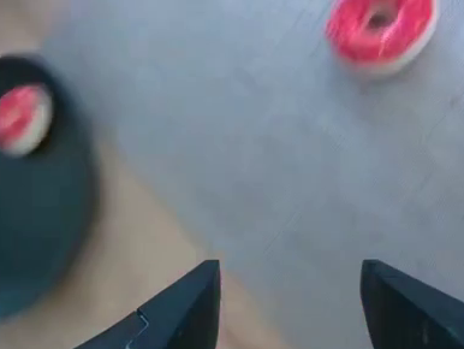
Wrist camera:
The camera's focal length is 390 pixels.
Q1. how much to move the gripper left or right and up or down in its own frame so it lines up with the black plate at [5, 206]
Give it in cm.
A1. 20.9 cm to the left, 4.2 cm down

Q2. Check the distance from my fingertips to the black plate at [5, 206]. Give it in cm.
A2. about 28.5 cm

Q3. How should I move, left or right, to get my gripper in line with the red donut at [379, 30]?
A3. right

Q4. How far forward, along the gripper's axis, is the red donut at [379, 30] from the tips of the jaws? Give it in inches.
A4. about 4.3 in

